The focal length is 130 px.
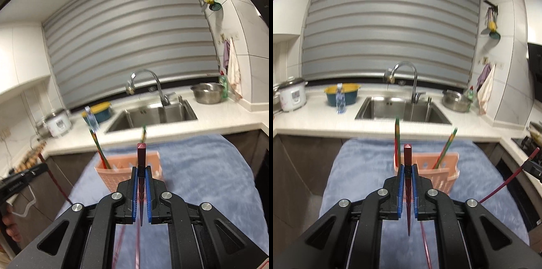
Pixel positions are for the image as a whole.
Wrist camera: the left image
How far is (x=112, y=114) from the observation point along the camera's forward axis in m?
1.161

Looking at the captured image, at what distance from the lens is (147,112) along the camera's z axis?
1086 mm

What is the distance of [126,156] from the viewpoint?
1.228ft

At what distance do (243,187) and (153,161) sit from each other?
303 millimetres

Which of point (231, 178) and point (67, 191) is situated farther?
point (67, 191)

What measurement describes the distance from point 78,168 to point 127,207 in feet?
3.185

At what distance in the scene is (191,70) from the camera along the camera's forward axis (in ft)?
3.065

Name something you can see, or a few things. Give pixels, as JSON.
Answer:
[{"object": "holder", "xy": [120, 167]}]

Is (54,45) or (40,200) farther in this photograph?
(54,45)

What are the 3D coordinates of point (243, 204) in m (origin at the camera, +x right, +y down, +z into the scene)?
(0.296, 0.191, 0.214)

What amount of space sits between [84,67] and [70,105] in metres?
0.485

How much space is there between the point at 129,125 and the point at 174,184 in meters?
0.822

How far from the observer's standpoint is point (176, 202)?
0.065 m

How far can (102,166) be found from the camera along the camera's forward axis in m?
0.391

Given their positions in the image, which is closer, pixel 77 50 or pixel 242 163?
pixel 242 163

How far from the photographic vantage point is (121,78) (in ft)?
3.632

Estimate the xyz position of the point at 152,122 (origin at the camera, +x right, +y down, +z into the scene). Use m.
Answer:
(0.154, -0.104, 1.112)

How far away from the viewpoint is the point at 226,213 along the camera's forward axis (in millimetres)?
224
